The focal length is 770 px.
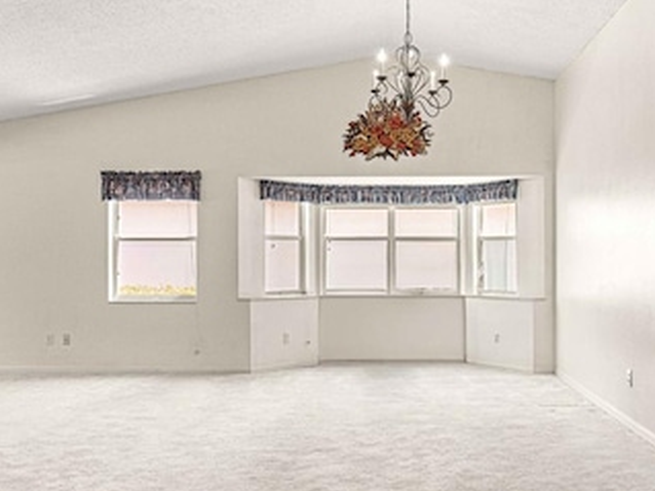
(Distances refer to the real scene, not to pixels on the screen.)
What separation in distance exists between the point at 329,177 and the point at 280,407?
3.09m

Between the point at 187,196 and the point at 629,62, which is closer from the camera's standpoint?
the point at 629,62

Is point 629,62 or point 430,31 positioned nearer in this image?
point 629,62

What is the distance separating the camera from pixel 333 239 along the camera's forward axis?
9.50 m

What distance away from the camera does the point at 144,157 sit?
8.65 meters

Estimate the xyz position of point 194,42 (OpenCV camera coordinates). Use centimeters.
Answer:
(-115, -178, 696)

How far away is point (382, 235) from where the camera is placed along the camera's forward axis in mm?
9483

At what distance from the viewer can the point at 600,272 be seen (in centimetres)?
624

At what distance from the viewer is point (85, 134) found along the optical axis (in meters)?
8.73

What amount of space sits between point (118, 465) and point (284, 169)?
14.9 feet

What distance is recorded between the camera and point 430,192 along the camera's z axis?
363 inches

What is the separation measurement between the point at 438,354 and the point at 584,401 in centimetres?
294

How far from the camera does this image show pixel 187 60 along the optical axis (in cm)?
750

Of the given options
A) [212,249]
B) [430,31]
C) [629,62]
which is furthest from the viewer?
[212,249]

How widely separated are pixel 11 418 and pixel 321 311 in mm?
4082

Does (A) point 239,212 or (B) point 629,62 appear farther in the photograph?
(A) point 239,212

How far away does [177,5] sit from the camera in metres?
6.00

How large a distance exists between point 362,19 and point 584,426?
393cm

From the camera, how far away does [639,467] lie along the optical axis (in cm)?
431

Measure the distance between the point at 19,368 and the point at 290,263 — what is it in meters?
3.16

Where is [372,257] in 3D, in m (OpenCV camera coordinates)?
(0.57, 0.16, 9.49)

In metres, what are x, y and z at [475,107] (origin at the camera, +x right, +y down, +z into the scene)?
(1.61, -1.49, 8.34)

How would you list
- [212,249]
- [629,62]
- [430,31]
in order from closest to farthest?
[629,62], [430,31], [212,249]
